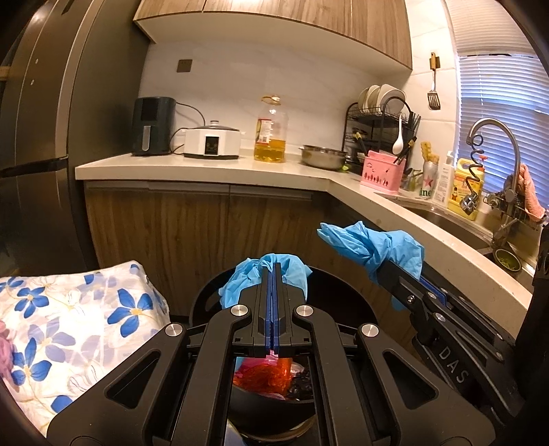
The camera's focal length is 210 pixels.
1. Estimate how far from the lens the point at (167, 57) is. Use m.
0.865
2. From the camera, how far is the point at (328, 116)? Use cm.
117.9
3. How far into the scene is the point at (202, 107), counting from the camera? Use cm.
103.0
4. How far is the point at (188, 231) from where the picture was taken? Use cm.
71.2
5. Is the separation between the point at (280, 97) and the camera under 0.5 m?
no
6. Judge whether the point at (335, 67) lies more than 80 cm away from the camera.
yes
